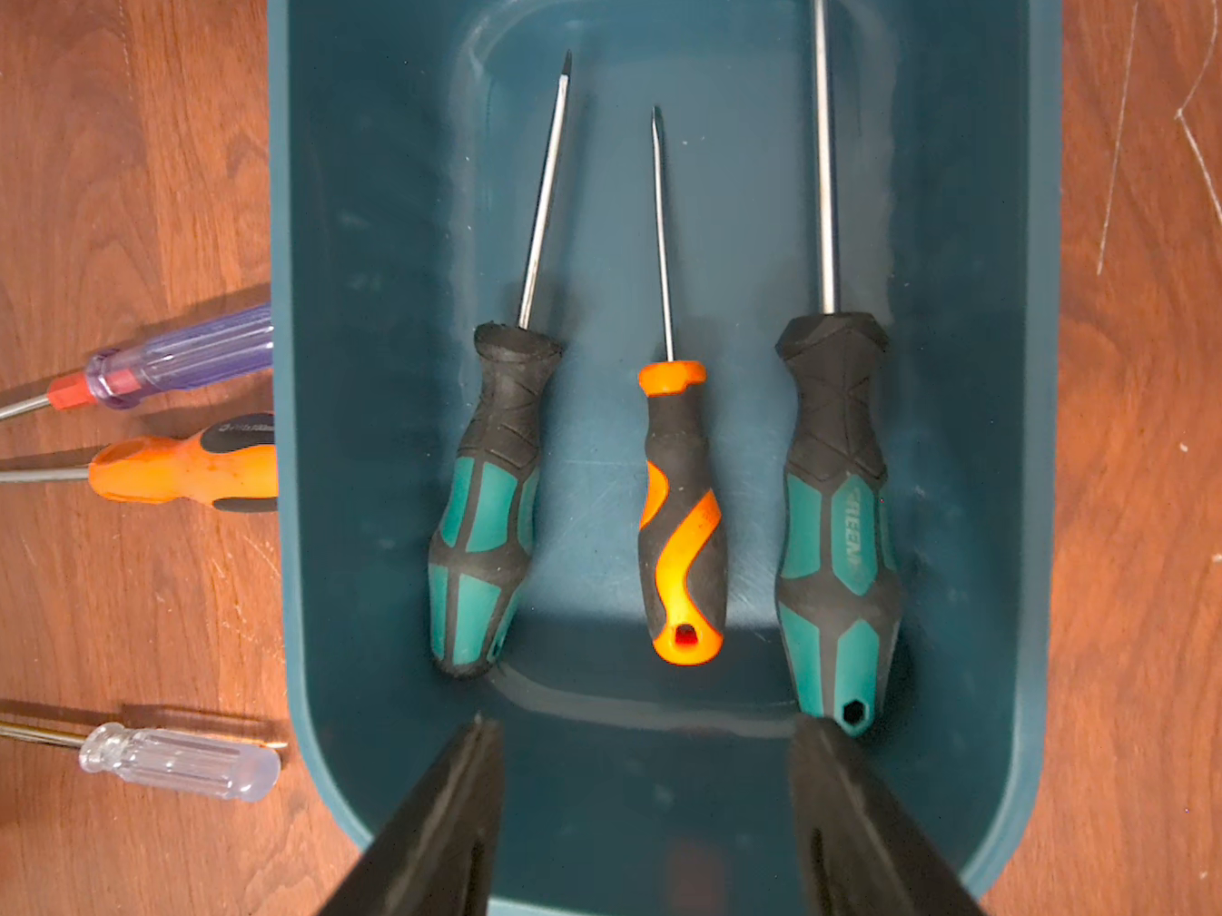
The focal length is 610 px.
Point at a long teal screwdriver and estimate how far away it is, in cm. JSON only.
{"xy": [838, 517], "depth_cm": 15.5}
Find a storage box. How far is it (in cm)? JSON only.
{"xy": [319, 254], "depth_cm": 15.0}
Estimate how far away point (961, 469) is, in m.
0.142
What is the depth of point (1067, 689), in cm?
17.5
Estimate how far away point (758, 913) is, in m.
0.132
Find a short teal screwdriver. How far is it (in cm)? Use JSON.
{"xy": [484, 517], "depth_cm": 17.4}
